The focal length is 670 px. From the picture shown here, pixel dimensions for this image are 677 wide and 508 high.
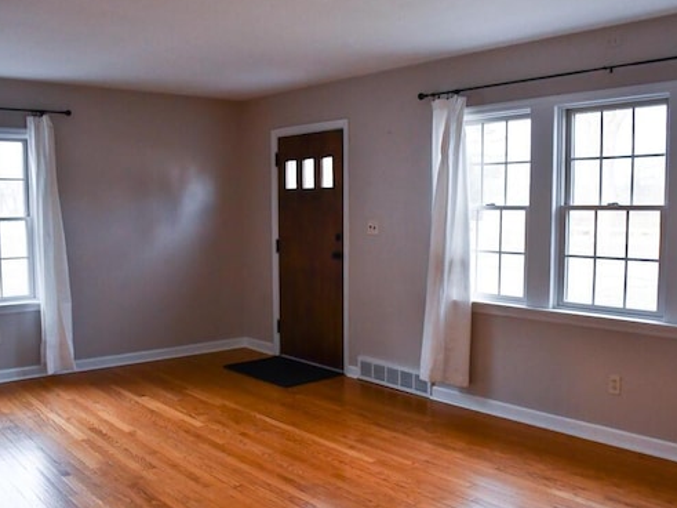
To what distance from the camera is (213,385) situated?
546cm

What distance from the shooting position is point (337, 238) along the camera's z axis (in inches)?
229

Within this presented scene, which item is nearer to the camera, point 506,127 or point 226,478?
point 226,478

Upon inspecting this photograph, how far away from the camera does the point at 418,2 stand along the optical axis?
3.48 m

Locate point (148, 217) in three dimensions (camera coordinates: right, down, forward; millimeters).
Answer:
(-1782, -342, 6338)

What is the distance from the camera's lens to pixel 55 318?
18.4ft

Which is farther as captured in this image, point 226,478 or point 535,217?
point 535,217

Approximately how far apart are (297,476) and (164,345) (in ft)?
10.7

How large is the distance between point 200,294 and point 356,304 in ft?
6.13

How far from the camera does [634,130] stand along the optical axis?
155 inches

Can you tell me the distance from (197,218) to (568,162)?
375 cm

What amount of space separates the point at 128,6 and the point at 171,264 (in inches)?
130

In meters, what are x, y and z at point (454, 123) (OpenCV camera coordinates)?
(0.81, -0.91, 4.67)

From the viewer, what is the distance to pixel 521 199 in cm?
449

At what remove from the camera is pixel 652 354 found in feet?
12.5

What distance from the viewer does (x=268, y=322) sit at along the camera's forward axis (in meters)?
6.66

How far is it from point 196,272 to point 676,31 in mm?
4667

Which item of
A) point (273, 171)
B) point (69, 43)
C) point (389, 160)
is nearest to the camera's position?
point (69, 43)

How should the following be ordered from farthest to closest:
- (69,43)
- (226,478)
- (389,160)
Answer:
(389,160) → (69,43) → (226,478)

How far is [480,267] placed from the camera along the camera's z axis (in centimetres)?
478

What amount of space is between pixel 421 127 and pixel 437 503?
2.79 m

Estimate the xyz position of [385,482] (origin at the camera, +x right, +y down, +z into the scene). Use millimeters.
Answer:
(245, 1191, 3488)
